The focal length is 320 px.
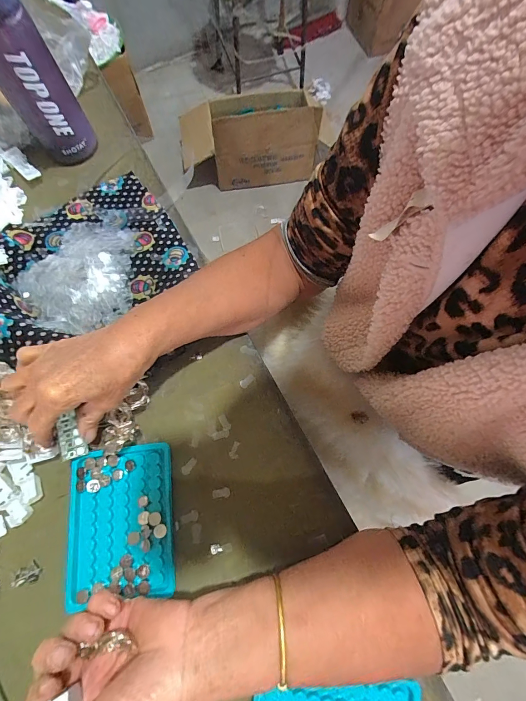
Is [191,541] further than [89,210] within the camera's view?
No

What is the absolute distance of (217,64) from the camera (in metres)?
1.57

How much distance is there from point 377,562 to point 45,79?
0.60m

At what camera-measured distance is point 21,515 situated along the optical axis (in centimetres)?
30.7

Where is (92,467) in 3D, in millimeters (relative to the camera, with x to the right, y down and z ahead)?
(-167, 115, 315)

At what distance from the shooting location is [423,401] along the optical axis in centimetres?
25.1

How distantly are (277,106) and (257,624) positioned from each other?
5.092ft

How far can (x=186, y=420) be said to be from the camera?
34.0 cm

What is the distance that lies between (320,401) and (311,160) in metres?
1.18

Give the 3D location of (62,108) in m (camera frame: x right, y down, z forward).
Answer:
(-0.248, -0.301, 0.397)

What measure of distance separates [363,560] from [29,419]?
0.30m

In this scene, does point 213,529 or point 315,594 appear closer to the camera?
point 315,594

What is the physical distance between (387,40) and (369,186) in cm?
195.1

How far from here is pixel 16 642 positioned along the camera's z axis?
282mm

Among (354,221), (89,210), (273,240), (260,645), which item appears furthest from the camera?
(89,210)

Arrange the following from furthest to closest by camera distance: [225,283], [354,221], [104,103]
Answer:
1. [104,103]
2. [225,283]
3. [354,221]

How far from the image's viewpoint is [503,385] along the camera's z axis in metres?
0.19

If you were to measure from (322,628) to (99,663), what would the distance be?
0.16m

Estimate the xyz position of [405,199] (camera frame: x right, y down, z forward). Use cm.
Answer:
(10.1, -10.7, 22.7)

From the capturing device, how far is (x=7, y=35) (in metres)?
0.32

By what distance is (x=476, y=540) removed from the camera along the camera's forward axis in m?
0.24

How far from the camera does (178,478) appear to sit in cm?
32.2

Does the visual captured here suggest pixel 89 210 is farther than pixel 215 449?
Yes
